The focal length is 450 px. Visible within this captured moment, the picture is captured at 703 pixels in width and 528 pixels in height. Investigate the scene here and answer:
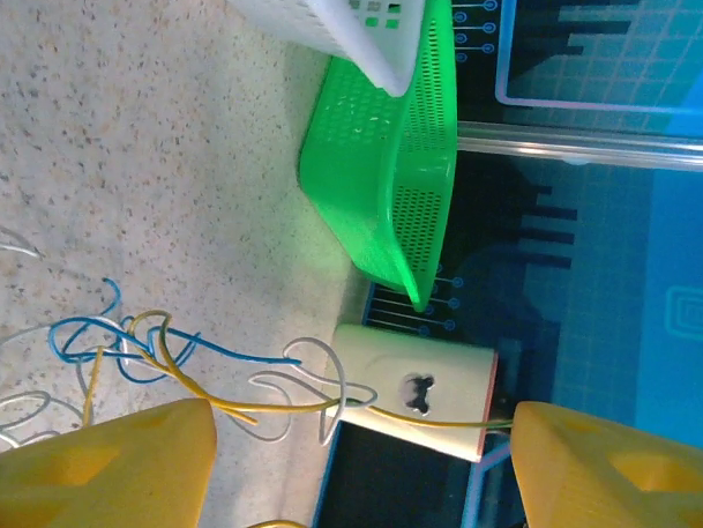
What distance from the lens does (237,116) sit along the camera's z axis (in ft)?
1.002

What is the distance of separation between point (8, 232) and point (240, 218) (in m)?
0.165

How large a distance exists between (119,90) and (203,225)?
0.099 metres

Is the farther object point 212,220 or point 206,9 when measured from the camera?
point 212,220

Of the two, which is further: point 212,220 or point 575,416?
point 212,220

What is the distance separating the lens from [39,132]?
0.180 meters

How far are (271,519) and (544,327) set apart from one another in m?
0.472

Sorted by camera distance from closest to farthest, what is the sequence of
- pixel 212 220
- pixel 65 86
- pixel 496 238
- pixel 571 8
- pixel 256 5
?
pixel 65 86, pixel 256 5, pixel 212 220, pixel 571 8, pixel 496 238

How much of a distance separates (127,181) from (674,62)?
684 mm

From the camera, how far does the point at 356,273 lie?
24.73 inches

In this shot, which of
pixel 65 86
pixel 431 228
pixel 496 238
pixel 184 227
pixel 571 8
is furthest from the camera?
pixel 496 238

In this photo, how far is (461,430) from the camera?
1.674 feet

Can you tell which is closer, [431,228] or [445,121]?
[445,121]

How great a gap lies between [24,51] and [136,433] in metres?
0.170

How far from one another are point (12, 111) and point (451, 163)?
1.990 ft

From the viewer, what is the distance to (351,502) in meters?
0.676

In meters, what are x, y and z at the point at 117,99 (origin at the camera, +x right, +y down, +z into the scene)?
(-0.111, -0.078, 0.212)

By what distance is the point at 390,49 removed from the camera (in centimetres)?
29.6

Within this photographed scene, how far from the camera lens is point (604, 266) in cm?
69.9

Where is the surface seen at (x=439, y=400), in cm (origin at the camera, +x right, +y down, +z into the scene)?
(10.2, 15.8, 52.3)

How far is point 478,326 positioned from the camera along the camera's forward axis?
0.718 meters

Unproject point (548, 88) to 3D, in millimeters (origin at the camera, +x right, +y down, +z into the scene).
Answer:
(302, -268, 677)

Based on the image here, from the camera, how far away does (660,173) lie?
72.2cm
